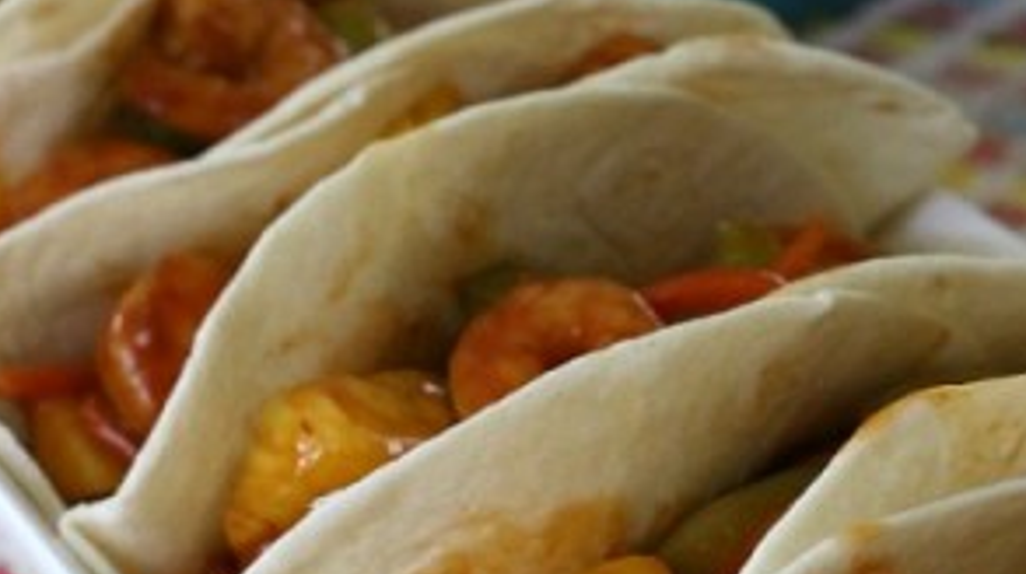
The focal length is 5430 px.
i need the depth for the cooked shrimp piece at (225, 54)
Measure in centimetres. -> 86.2
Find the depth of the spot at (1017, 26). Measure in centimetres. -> 102.7
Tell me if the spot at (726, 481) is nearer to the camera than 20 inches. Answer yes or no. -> No.
